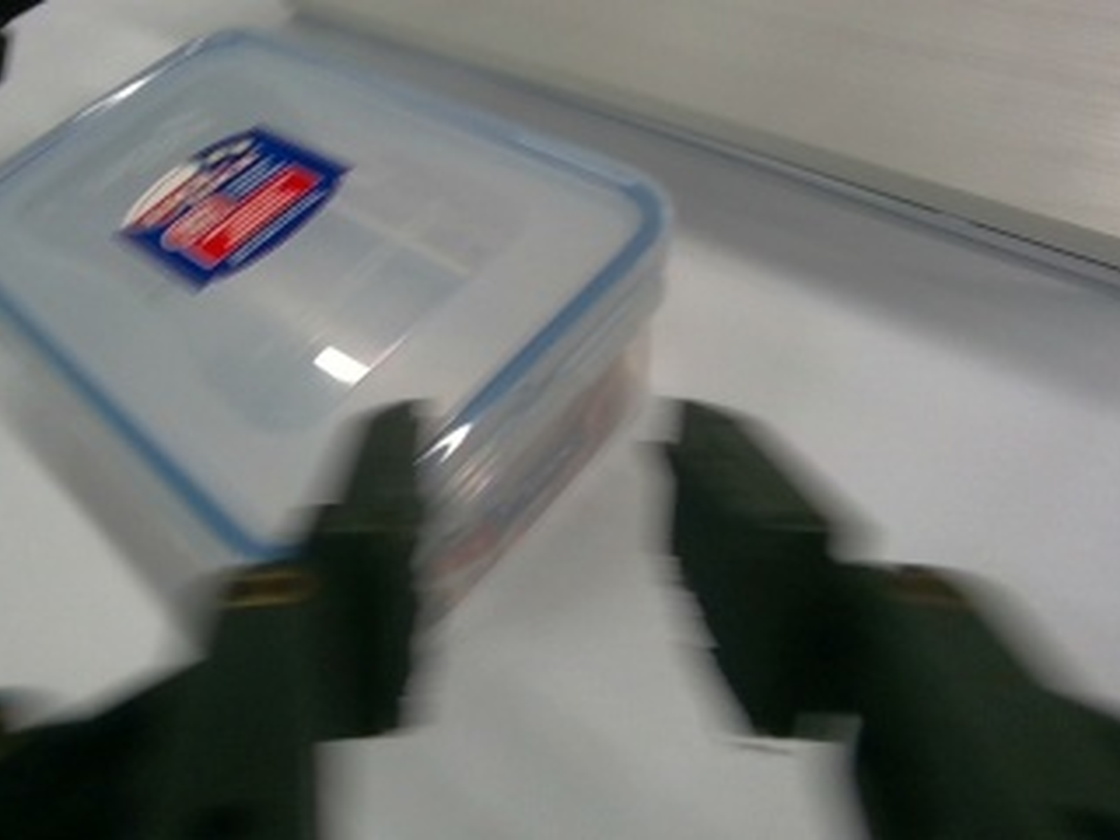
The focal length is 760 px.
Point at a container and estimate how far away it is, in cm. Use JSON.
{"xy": [285, 250], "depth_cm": 18.4}
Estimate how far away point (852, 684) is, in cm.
7.1
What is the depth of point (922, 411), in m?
0.20
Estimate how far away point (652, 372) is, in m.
0.23
